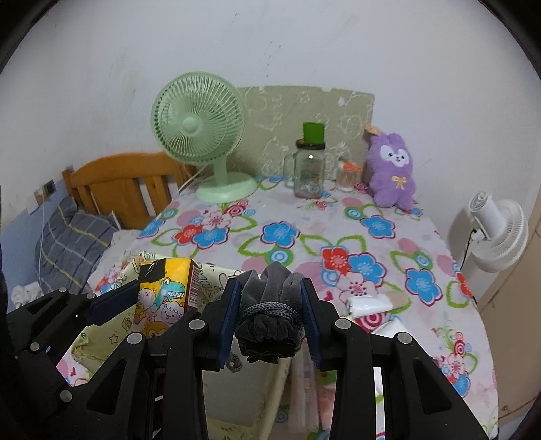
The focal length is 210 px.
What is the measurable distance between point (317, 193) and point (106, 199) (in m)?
0.962

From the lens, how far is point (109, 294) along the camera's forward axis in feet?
0.356

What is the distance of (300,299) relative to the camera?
0.353 ft

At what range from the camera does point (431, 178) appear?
20.60 inches

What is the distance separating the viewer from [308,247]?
1.208 ft

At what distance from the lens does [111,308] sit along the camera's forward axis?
0.350 ft

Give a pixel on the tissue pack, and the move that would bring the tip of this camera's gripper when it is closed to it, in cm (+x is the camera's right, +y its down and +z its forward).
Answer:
(165,294), offset (-7.2, 0.7, -0.3)

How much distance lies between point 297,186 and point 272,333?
0.444 m

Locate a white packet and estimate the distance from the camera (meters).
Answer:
(369, 304), 0.244 meters

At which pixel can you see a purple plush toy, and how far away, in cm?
(392, 173), 44.1 cm

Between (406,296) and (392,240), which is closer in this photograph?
(406,296)

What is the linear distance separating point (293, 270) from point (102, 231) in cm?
86.5

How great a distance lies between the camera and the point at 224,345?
0.073 metres

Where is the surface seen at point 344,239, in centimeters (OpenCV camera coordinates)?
(14.3, 1.5, 38.0)

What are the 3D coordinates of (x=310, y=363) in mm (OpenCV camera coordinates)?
(43, 135, 181)

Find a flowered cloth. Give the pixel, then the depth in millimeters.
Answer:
(304, 230), 408 millimeters

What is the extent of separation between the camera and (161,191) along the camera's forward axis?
27.90 inches

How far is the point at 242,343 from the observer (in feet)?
0.309

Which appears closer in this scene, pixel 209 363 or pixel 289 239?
pixel 209 363

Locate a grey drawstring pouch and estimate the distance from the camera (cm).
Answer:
(269, 317), 9.4 cm

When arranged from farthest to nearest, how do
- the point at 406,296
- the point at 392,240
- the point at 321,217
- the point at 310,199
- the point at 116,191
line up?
the point at 116,191, the point at 310,199, the point at 321,217, the point at 392,240, the point at 406,296

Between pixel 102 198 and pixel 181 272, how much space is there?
40.35 inches

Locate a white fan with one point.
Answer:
[496, 234]
